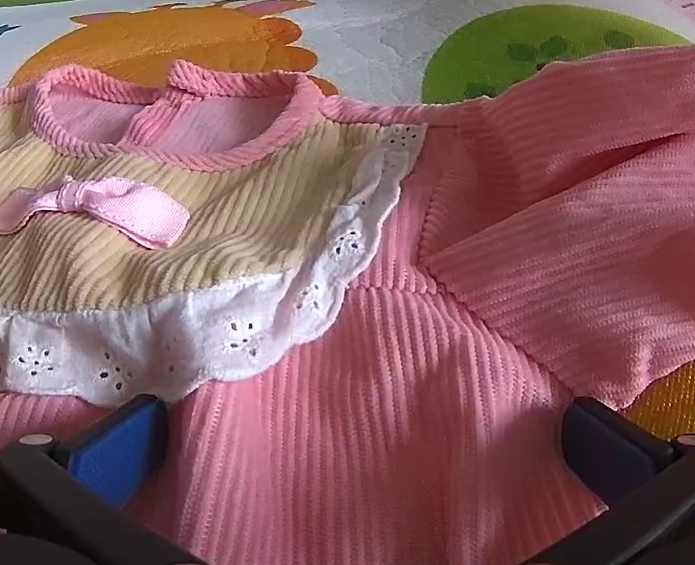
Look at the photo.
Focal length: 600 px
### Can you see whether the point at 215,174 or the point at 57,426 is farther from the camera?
the point at 215,174

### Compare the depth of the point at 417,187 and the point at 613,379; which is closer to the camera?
the point at 613,379

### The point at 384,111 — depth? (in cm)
25.0 centimeters

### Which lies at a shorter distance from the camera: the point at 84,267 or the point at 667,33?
the point at 84,267

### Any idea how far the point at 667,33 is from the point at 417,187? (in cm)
18.4 centimeters

